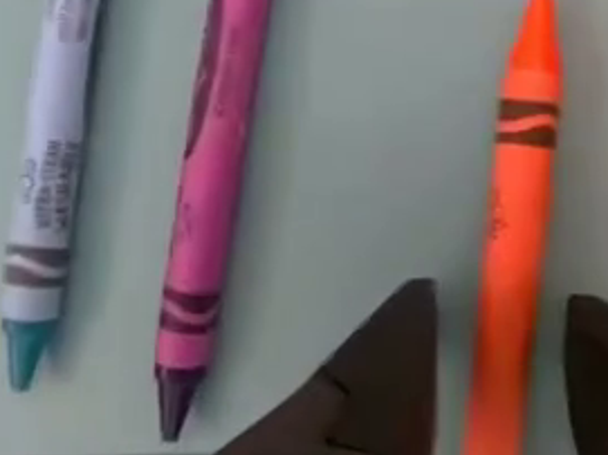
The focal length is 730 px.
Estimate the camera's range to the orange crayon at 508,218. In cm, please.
9.0 centimeters
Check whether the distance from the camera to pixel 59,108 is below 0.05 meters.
no
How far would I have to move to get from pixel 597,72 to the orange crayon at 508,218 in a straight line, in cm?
2.2 centimeters
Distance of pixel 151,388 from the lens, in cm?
11.5 centimeters
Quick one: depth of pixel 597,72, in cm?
8.8 centimeters
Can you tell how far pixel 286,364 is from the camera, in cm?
10.7 centimeters
